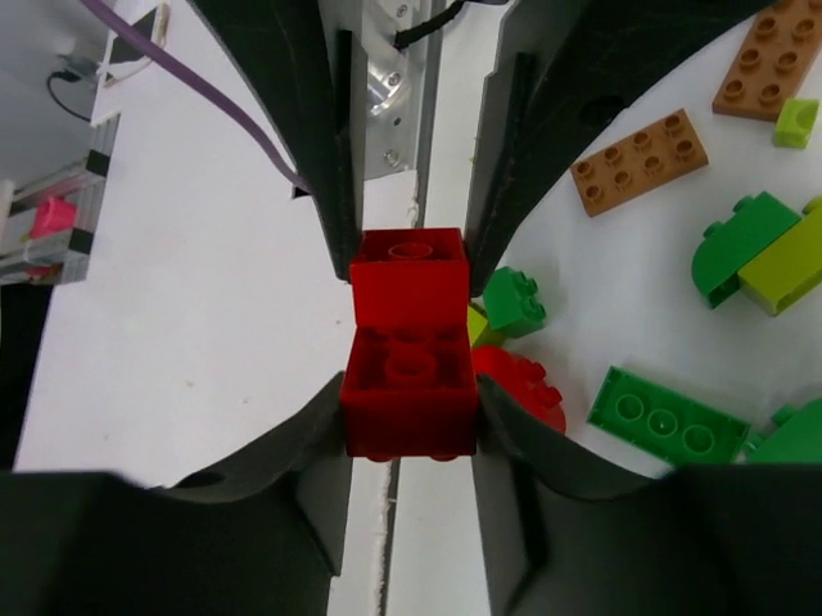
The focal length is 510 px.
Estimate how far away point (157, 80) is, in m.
0.641
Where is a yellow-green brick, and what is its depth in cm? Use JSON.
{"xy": [786, 270], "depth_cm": 20.2}
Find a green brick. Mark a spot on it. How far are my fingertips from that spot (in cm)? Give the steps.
Where the fingertips would meet: at (410, 387), depth ≈ 14.9 cm
Green brick: at (677, 429), depth ≈ 23.1 cm
Forward = object depth − fingertip depth = 23.1 − 14.9 = 8.2 cm
Right of the fingertips ≈ 12.1 cm
Down from the fingertips ≈ 3.2 cm
Distance = √(forward² + right² + down²) = √(8.2² + 12.1² + 3.2²) = 15.0 cm
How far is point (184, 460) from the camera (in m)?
0.445
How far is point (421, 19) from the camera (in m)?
0.382
